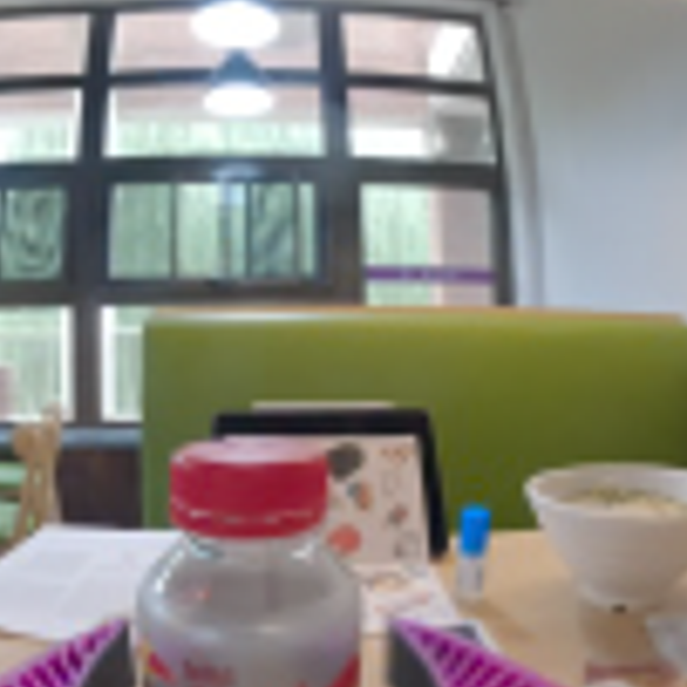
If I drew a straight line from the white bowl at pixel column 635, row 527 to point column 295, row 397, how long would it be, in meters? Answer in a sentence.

As the crow flies, the white bowl at pixel column 635, row 527 to point column 295, row 397 is 0.871 meters.

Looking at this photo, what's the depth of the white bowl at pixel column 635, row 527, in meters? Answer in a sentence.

The white bowl at pixel column 635, row 527 appears at a camera distance of 0.370 meters.

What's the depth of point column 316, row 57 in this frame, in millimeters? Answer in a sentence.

The camera sees point column 316, row 57 at a depth of 3125 millimeters.

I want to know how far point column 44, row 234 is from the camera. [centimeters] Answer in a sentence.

Seen from the camera, point column 44, row 234 lies at a depth of 276.2 centimeters.

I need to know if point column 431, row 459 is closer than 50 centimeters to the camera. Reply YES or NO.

NO.

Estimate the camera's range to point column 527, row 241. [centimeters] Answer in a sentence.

The camera sees point column 527, row 241 at a depth of 304.3 centimeters.

